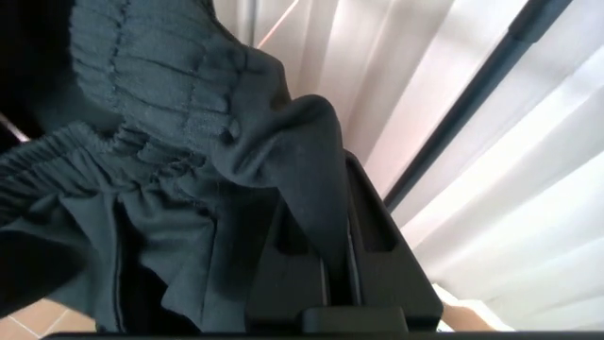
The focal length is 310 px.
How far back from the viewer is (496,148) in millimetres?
734

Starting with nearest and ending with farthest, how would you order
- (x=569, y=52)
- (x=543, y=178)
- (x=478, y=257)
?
(x=569, y=52)
(x=543, y=178)
(x=478, y=257)

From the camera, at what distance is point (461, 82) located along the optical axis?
25.93 inches

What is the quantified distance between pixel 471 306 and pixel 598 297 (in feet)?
1.469

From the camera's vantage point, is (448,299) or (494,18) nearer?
(494,18)

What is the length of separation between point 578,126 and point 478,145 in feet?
0.629

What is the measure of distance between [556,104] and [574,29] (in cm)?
15.3

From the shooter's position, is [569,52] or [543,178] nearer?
[569,52]

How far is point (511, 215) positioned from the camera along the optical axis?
2.795 feet

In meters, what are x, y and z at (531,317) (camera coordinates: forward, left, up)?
(1.141, -0.881, -0.562)

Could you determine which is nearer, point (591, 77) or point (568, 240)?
point (591, 77)

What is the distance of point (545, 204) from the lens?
2.542 ft

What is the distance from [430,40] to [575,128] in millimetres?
349

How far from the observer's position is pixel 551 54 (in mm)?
551

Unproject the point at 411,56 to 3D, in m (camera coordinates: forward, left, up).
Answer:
(0.670, -0.245, 0.252)

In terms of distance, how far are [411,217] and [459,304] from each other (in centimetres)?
53.3

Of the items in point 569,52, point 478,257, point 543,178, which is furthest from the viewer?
point 478,257

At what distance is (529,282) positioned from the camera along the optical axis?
1015 mm

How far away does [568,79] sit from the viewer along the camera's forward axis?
566mm

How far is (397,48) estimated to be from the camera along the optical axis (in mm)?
672

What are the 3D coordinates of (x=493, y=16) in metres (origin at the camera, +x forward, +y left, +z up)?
(0.547, -0.351, 0.280)

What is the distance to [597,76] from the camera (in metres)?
0.541

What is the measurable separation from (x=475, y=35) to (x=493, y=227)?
0.599m
